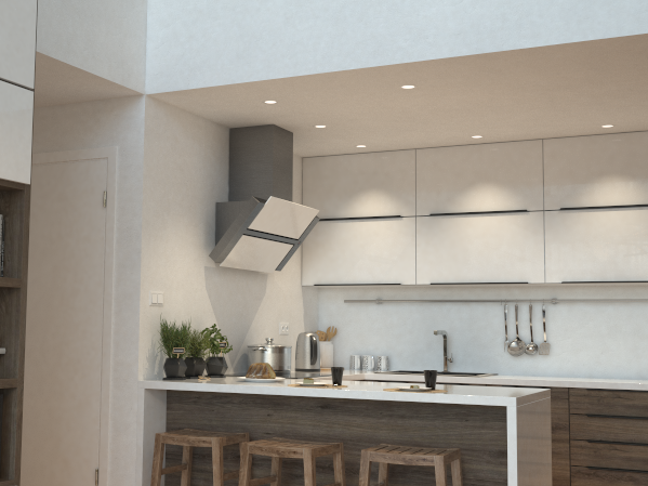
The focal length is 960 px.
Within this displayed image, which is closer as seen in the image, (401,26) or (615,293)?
(401,26)

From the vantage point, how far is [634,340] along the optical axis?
640cm

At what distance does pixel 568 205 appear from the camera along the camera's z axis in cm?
632

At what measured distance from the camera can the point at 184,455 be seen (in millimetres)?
5051

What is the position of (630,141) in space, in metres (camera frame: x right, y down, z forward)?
(1.91, -0.64, 6.20)

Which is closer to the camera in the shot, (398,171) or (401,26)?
(401,26)

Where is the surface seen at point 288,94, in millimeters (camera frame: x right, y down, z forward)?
(-195, -805, 5207)

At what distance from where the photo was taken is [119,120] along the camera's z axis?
5.24 meters

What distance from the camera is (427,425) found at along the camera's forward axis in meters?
4.64

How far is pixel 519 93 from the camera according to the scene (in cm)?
521

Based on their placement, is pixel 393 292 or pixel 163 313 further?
pixel 393 292

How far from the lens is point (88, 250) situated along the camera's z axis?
5245 millimetres

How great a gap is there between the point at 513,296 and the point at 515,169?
89cm

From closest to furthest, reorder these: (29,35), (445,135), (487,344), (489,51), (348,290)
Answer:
(29,35) < (489,51) < (445,135) < (487,344) < (348,290)

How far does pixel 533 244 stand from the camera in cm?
638

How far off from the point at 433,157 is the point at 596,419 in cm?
203

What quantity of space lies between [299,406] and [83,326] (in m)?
1.29

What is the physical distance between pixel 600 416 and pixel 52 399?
321 cm

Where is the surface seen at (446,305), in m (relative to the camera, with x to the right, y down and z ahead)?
(0.86, 0.44, 6.90)

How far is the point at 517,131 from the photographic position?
244 inches

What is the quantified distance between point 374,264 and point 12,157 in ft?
11.6

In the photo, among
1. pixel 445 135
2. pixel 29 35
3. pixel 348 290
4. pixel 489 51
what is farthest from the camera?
pixel 348 290

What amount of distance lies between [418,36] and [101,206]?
1957 millimetres
